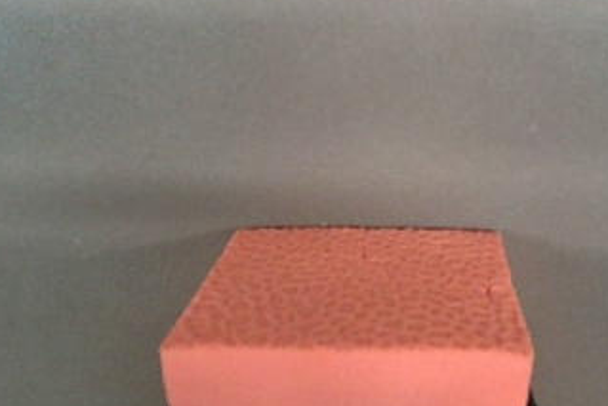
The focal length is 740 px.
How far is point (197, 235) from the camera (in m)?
0.166
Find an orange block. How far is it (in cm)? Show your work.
Location: (347, 366)
Opposite edges: (170, 405), (525, 405)
Size in the image = 525 - 170 = 355 px
Physical size ≈ 5.7 cm
Distance = focal length · physical size / size in the image = 740 · 5.7 / 355 = 11.9 cm
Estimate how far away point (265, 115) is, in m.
0.162
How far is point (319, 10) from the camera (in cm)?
15.8
